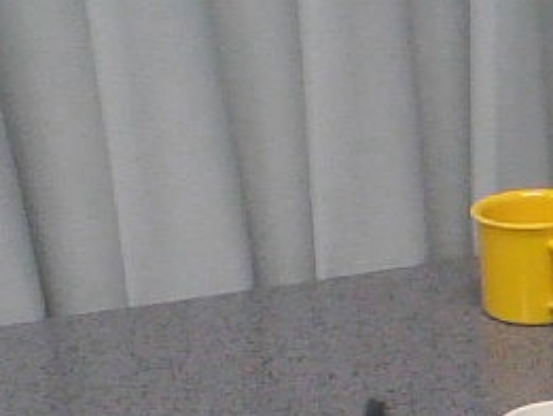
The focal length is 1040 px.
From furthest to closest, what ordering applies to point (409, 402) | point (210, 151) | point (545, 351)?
point (210, 151)
point (545, 351)
point (409, 402)

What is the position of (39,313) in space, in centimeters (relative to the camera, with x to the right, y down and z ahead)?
(-16.6, 7.4, 74.5)

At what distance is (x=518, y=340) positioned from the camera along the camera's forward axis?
0.623m

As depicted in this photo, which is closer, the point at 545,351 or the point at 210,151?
the point at 545,351

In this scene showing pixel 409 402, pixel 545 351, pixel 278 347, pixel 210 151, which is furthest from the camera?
pixel 210 151

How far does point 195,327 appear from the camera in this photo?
0.705 meters

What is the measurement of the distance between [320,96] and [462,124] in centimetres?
11.6

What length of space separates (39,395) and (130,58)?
22.8cm

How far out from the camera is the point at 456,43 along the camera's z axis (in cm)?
75.5

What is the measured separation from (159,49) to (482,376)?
0.998 feet

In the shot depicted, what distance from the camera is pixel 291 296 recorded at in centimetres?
74.5

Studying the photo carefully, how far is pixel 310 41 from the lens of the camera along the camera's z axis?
0.720 meters

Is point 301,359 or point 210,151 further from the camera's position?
point 210,151

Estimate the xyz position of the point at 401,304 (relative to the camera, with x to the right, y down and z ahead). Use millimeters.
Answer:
(85, 66, 703)

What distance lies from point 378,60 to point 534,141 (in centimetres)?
13.4

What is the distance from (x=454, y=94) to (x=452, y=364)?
0.786ft

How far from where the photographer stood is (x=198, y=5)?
706 mm

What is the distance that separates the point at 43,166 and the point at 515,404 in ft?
1.207

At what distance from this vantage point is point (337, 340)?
2.148 feet

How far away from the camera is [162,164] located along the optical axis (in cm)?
72.5

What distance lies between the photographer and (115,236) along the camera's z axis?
2.452 ft

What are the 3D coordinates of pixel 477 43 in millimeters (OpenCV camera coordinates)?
(143, -116, 738)

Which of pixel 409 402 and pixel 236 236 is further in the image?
pixel 236 236
